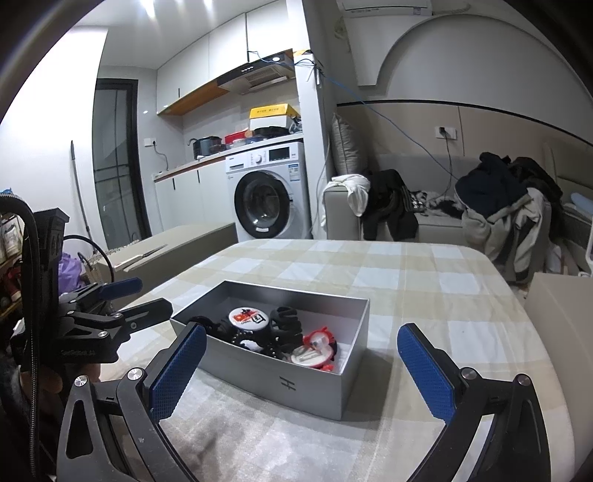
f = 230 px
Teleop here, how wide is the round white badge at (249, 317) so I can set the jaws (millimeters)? Approx. 44 millimeters.
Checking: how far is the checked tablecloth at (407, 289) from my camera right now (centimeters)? Approx. 33.4 centimeters.
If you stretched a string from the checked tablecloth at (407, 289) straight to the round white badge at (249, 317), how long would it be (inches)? Approx. 9.7 inches.
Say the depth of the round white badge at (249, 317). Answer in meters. Approx. 0.234 meters.
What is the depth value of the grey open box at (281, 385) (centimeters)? Approx. 15.8 centimeters.
